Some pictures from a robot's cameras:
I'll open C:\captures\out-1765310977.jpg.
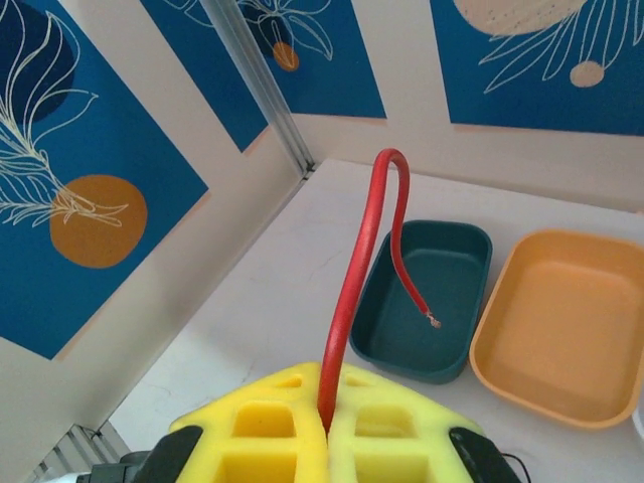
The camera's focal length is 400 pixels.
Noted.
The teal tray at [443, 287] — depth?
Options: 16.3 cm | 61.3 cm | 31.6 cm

61.3 cm

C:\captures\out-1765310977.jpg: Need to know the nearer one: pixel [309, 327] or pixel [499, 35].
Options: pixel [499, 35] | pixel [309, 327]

pixel [499, 35]

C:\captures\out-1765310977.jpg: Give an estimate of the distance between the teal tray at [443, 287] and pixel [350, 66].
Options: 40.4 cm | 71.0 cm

40.4 cm

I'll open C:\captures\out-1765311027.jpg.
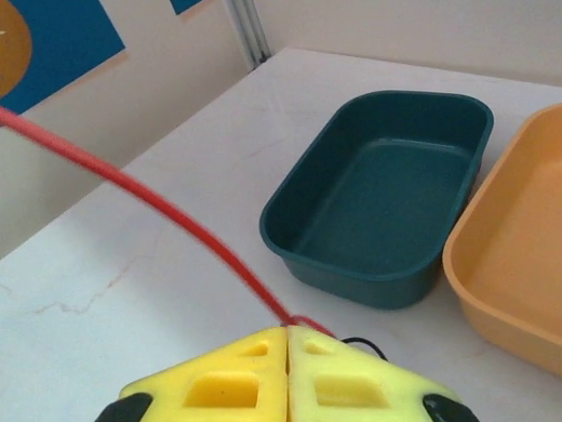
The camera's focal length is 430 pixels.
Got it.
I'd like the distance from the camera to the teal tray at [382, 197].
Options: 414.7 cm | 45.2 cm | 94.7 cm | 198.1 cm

45.2 cm

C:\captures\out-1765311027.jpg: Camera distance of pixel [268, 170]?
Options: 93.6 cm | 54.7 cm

54.7 cm

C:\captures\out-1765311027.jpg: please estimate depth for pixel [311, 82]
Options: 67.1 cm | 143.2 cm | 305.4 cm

67.1 cm

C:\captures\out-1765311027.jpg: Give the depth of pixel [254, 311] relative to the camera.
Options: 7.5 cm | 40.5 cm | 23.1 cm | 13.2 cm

40.5 cm

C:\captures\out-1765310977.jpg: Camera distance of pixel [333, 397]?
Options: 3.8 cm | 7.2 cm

7.2 cm

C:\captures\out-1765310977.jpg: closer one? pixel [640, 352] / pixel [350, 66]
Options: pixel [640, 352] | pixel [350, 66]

pixel [640, 352]

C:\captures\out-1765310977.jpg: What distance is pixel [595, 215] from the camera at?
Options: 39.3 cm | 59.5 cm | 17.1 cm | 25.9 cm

59.5 cm

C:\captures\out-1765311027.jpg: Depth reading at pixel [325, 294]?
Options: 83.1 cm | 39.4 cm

39.4 cm

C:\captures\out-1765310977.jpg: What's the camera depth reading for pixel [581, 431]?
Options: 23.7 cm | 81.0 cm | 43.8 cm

43.8 cm

